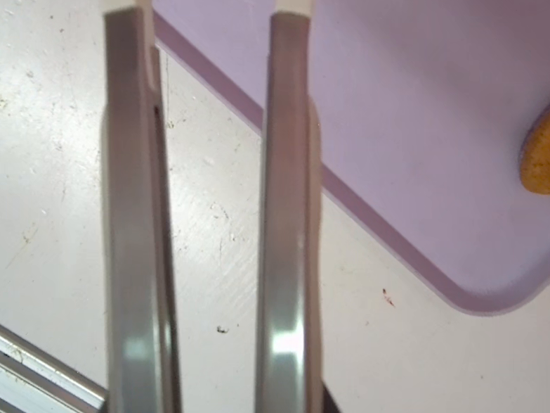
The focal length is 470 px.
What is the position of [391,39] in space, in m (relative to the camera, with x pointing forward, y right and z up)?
(0.244, 0.060, 0.082)

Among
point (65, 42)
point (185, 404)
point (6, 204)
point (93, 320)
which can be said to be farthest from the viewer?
point (185, 404)

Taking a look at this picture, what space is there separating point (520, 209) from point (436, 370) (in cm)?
10.8

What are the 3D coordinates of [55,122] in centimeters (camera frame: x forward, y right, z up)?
(24.5, -12.1, 4.3)

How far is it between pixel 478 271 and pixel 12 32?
0.291 m

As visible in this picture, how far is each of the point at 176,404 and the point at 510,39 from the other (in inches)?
9.90

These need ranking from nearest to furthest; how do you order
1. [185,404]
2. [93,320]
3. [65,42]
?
[65,42], [93,320], [185,404]

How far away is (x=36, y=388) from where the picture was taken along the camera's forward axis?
0.308 meters

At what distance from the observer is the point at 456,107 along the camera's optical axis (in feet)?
0.859

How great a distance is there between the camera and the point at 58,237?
27.1 cm

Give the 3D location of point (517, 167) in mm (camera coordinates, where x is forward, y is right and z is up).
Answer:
(279, 133, 22)

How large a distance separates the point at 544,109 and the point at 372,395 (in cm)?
19.2

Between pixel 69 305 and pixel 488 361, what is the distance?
0.859 ft

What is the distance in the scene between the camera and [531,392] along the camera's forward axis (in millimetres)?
341

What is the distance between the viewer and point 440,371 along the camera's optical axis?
329 mm

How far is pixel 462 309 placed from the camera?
29.9cm

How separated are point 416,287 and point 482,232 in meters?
0.048

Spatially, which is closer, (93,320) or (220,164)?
(220,164)

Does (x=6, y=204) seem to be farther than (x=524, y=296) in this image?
No

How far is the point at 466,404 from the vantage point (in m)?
0.341

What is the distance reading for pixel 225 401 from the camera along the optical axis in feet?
1.069

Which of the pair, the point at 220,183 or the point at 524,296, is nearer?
the point at 220,183

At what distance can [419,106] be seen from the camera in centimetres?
25.9
